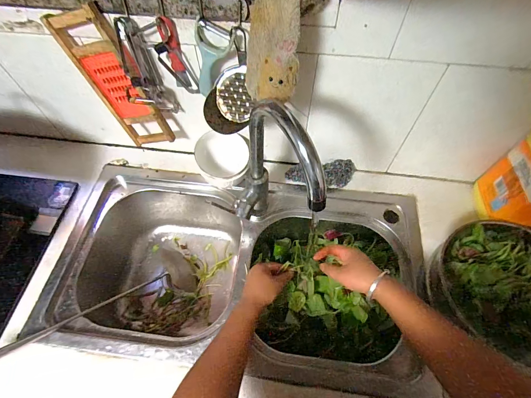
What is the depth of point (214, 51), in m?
0.467
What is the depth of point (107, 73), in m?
0.524
